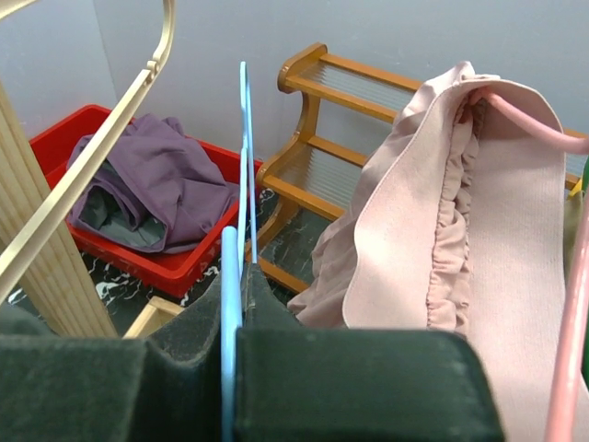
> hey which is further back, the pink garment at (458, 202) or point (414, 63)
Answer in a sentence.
I think point (414, 63).
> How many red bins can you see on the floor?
One red bin.
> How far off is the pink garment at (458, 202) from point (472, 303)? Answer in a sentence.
That's roughly 4.9cm.
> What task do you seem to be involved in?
Handling clothes that are on hangers, perhaps hanging them up or taking them down.
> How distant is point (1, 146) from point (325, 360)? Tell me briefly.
25.4cm or so.
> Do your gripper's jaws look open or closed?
They look closed or nearly closed.
